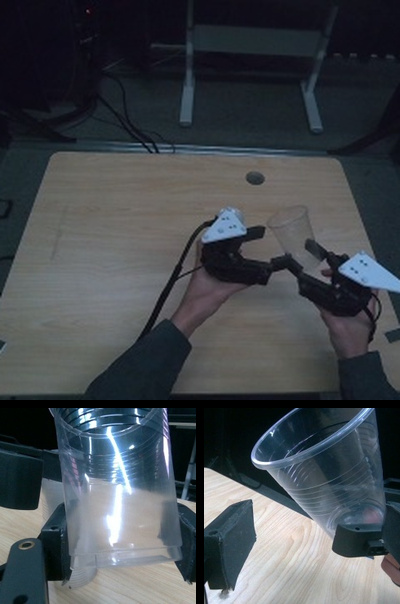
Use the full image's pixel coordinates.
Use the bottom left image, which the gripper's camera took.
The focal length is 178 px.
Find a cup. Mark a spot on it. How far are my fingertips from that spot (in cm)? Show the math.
Where the fingertips would meet: pixel (116, 516), depth ≈ 11.2 cm
Cup: pixel (117, 490), depth ≈ 7.8 cm
Ahead = object depth - fingertip depth = 7.8 - 11.2 = -3.4 cm
Right of the fingertips ≈ -0.2 cm
Down from the fingertips ≈ -1.3 cm
Distance = √(ahead² + right² + down²) = √((-3.4)² + (-0.2)² + (-1.3)²) = 3.6 cm
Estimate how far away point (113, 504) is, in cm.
7.8
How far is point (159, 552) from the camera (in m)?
0.078
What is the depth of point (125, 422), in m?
0.077
